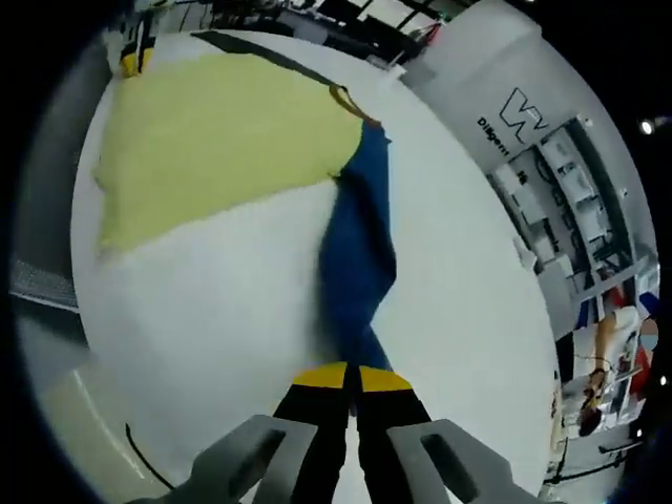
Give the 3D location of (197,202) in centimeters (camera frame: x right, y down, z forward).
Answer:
(-11.5, -4.6, 13.6)

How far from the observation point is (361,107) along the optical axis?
37.1 centimetres

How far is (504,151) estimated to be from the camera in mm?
1800

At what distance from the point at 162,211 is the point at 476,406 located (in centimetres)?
40.3

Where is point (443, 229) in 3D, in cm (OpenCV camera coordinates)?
(15.0, -5.3, 32.8)

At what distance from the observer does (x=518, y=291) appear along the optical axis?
1.608ft

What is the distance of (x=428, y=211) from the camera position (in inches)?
12.74

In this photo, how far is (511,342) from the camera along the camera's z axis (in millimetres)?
351

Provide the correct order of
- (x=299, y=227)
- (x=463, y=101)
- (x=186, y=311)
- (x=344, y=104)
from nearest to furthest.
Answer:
1. (x=186, y=311)
2. (x=299, y=227)
3. (x=344, y=104)
4. (x=463, y=101)

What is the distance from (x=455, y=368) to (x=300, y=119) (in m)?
0.366

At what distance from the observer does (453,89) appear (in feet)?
5.814

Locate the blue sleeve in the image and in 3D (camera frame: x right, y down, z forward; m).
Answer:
(357, 252), at (0.007, -0.009, 0.194)

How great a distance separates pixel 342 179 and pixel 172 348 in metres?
0.223

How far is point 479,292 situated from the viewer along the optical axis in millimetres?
325

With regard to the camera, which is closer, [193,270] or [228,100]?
[193,270]

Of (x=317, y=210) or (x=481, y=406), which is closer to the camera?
(x=317, y=210)

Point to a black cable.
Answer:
(146, 463)

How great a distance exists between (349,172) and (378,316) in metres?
0.155

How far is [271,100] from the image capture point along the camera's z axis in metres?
0.231
